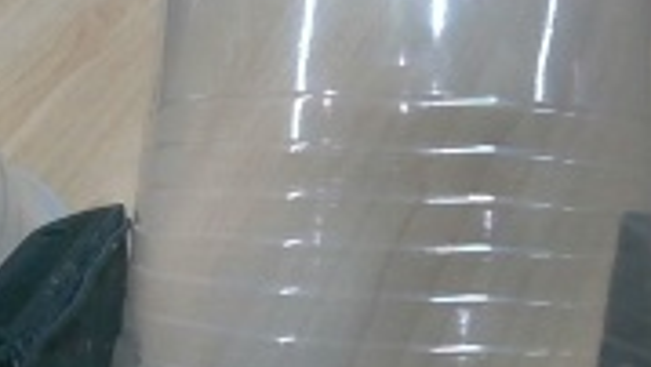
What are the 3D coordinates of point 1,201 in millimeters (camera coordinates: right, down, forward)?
(-40, 2, 97)

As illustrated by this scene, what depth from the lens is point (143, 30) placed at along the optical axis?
32.0 centimetres

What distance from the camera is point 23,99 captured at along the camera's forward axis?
0.30 m

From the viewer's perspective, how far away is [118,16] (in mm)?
328

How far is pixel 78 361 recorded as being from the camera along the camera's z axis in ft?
0.27

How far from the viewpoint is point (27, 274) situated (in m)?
0.09

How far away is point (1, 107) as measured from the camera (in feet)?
0.97

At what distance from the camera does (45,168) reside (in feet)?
0.89

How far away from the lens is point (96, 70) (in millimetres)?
305

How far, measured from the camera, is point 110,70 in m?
0.30
